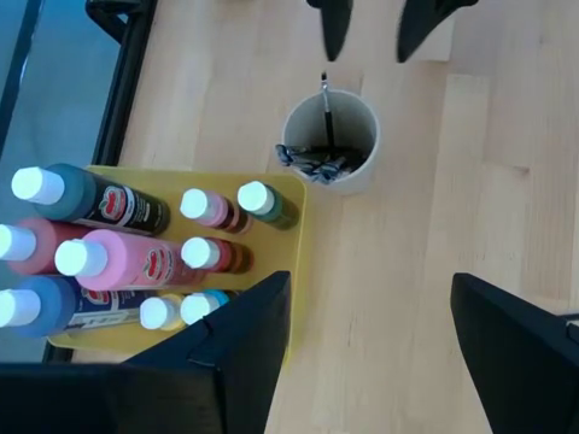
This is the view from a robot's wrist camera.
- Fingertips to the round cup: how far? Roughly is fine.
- 28 cm
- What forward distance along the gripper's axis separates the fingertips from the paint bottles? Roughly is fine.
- 18 cm
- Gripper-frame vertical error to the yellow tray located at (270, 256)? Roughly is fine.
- down 13 cm
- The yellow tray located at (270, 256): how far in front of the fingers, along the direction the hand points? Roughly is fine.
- 30 cm
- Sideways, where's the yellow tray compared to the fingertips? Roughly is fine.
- left 8 cm
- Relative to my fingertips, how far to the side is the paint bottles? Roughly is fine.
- left 18 cm
